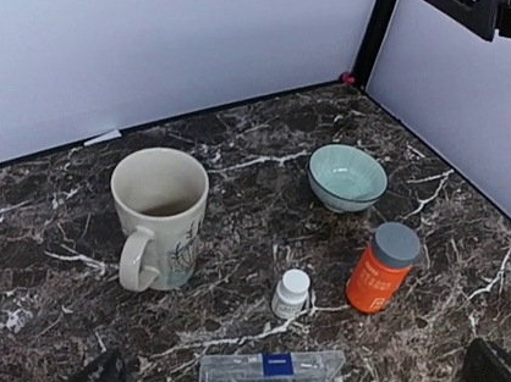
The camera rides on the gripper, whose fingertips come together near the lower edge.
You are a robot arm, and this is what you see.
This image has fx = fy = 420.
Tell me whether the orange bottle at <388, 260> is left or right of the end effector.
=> Right.
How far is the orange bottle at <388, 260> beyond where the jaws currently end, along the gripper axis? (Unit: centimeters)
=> 26.5 centimeters.
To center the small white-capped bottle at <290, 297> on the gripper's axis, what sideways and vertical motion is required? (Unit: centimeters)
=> Left 0.6 centimeters, then down 21.5 centimeters.
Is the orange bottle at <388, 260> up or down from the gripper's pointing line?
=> Down.
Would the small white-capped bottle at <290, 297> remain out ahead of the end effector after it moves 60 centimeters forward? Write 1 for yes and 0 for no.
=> 0
